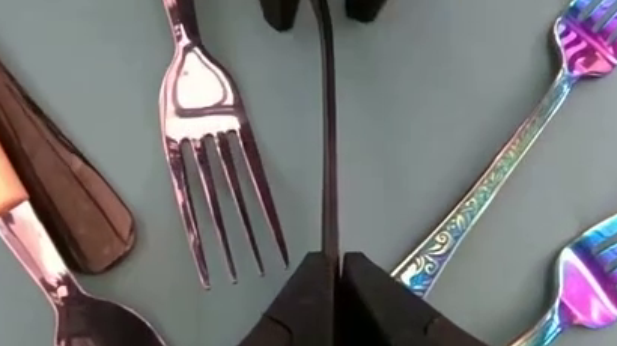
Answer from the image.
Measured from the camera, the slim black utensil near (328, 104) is 14.5 cm away.
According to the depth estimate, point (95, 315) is 11.5 cm from the camera.
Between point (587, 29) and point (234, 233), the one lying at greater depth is point (587, 29).
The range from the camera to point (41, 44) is 13.3 cm.
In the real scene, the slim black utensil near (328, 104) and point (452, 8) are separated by 5.6 cm, point to point.
